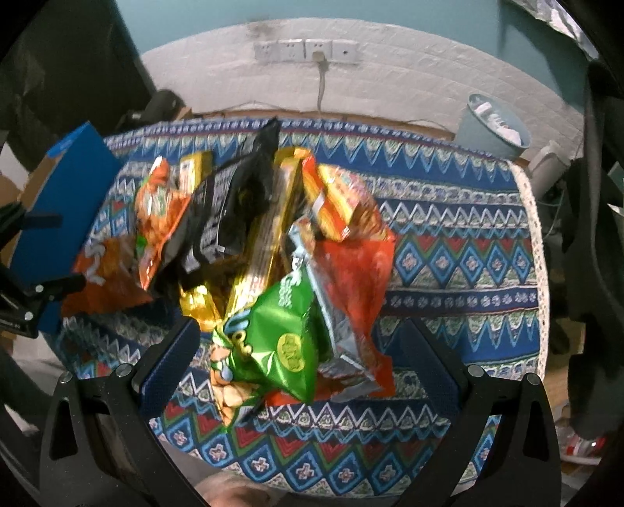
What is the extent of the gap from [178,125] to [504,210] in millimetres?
471

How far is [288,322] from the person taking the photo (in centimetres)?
12.3

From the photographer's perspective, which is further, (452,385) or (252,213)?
(252,213)

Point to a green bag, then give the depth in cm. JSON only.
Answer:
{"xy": [277, 332], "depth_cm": 11.9}

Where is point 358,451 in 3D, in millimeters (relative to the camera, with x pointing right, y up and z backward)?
(47, -165, -145)

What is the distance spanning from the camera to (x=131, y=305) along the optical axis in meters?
0.191

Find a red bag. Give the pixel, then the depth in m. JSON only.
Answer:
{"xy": [351, 273], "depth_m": 0.187}

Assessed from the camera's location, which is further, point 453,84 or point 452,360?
point 453,84

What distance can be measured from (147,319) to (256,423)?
155 millimetres

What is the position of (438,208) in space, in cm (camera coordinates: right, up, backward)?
(15.3, 5.0, -23.5)

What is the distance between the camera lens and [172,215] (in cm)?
15.6

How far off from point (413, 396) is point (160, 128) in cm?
48.4

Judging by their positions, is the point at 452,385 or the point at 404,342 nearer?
the point at 452,385

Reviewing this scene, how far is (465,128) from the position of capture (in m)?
0.516

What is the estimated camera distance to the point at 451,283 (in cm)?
20.7

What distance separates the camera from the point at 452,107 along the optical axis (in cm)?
60.8

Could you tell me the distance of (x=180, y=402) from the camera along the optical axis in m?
0.169

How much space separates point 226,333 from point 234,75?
91.6 centimetres

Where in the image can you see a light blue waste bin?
[491, 125]

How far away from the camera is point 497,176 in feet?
0.739
